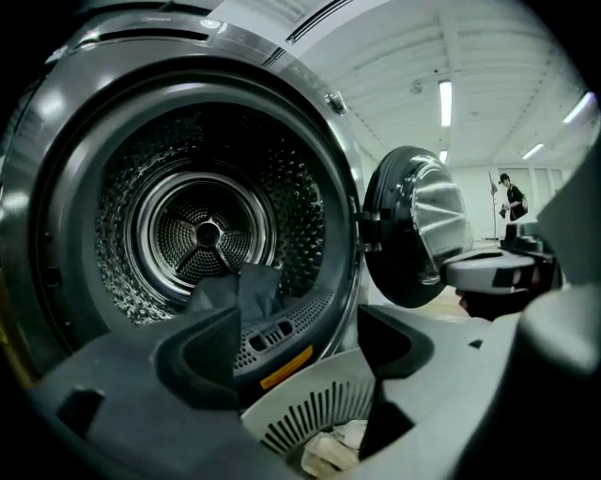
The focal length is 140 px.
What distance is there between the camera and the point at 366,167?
2912 millimetres

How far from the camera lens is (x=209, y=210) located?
0.51 metres

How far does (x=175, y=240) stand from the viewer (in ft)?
1.36

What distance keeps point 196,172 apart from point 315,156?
1.575 feet

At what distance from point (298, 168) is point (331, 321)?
440 millimetres

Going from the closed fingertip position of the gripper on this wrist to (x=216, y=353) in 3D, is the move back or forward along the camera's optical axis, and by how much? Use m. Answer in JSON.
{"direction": "back", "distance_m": 0.059}

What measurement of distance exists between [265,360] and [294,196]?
0.48 meters

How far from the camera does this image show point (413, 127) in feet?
6.86

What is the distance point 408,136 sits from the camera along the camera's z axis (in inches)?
96.83

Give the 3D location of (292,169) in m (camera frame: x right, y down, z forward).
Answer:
(-0.025, -0.236, 0.450)

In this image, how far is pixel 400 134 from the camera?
2.47 metres

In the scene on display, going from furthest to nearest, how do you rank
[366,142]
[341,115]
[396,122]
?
[366,142]
[396,122]
[341,115]

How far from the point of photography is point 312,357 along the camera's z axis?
0.20m

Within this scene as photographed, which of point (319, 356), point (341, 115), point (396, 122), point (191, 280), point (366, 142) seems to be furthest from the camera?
point (366, 142)

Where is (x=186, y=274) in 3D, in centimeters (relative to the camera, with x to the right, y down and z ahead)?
(-42.3, 13.3, 43.8)

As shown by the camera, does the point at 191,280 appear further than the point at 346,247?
Yes

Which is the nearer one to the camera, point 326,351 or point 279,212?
point 326,351

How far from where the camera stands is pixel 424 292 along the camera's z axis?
29.5 cm

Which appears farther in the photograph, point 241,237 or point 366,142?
point 366,142

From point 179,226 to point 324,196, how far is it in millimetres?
511

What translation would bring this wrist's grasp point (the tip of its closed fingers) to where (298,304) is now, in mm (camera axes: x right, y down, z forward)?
(-11, 75, 151)

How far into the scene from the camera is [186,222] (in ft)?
1.45

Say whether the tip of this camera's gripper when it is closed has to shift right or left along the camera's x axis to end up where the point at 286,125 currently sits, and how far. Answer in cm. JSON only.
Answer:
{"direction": "left", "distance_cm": 2.7}

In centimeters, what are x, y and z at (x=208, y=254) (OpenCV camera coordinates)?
(-36.0, 6.2, 49.7)

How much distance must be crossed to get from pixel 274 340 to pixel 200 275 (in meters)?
0.45

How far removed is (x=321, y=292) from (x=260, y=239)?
0.43m

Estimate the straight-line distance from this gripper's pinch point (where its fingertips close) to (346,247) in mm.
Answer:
207
